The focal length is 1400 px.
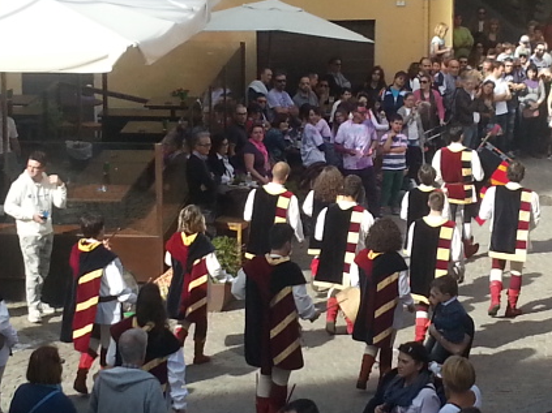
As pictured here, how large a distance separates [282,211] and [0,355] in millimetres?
3812

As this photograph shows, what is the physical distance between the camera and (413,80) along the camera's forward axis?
64.2 ft

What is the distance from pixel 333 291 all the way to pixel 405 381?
4.80 metres

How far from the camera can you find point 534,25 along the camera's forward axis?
77.9ft

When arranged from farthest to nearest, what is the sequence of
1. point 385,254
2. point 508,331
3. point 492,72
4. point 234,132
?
point 492,72
point 234,132
point 508,331
point 385,254

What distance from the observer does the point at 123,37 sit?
12190 mm

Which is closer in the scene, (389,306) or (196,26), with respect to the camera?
(389,306)

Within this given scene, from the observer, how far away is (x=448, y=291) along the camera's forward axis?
991cm

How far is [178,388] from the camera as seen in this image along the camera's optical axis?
30.0ft

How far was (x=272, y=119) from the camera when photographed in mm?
17963

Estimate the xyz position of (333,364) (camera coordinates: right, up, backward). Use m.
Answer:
(0.49, -1.33, -11.86)

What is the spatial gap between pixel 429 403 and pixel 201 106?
9.06 meters

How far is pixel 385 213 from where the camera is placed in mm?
17131

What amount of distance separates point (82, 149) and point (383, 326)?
4153 mm

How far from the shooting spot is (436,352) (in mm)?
10066

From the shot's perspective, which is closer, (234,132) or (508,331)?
(508,331)

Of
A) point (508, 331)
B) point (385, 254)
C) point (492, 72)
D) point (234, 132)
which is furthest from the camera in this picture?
point (492, 72)

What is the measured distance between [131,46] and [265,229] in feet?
6.94

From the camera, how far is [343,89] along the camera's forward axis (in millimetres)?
20261

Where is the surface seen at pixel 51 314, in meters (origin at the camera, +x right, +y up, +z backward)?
(-2.09, -1.01, -13.14)

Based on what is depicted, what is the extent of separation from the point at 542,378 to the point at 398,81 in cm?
813

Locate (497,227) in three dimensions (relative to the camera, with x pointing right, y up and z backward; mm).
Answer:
(2071, -195, -13051)

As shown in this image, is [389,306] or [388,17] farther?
[388,17]
